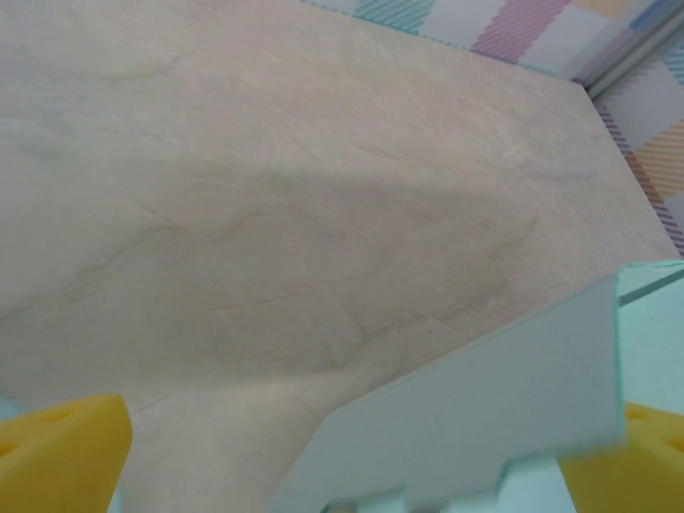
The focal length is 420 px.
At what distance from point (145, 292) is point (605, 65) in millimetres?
714

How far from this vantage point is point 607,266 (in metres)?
0.43

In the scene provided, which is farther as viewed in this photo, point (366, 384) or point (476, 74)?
point (476, 74)

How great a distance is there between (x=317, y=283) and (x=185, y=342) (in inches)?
3.59

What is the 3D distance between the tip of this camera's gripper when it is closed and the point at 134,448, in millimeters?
151

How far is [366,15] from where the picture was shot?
1.535ft

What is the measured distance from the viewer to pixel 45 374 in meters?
0.20

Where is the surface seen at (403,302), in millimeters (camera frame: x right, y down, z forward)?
(48, 32, 300)

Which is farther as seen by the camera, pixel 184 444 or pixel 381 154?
pixel 381 154

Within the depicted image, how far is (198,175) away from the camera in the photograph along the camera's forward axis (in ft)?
0.91

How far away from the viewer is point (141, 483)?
0.19m

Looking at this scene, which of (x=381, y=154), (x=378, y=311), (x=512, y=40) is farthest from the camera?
(x=512, y=40)

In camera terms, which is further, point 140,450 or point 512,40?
point 512,40

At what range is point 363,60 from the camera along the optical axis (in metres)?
0.42

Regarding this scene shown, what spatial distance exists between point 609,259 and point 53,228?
0.49 metres

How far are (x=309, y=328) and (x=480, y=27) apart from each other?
0.46 m

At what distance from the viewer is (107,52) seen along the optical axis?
29.3 centimetres

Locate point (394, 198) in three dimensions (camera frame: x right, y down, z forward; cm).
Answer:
(4.8, -4.9, 34.5)

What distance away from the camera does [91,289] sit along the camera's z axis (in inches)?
8.66

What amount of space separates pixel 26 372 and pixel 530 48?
648mm

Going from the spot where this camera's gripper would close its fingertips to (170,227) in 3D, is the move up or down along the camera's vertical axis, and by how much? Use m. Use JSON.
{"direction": "up", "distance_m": 0.054}

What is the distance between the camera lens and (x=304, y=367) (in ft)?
0.82

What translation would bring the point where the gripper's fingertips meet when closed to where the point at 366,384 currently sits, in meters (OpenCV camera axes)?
(0.018, 0.043, 0.167)

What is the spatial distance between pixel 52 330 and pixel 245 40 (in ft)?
0.91

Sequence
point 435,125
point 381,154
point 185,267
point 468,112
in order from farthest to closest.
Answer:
point 468,112, point 435,125, point 381,154, point 185,267

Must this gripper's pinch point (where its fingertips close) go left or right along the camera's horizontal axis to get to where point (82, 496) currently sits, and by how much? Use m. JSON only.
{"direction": "left", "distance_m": 0.048}

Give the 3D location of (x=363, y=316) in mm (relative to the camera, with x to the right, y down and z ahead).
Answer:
(19, 40, 282)
